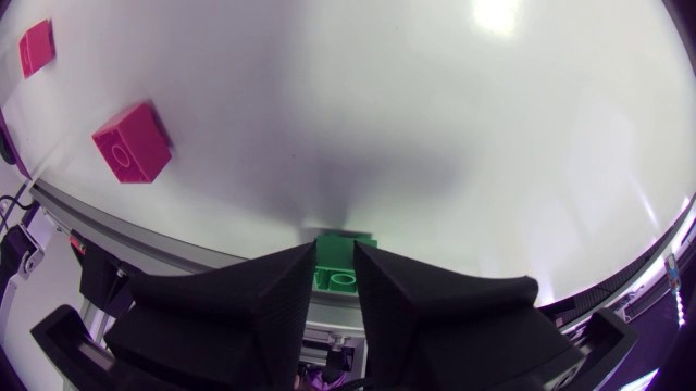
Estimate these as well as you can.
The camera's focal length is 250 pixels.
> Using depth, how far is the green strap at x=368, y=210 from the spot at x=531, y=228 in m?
No green strap visible
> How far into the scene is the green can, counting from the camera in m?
Not in view
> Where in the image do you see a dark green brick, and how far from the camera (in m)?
x=335, y=264, 0.111 metres
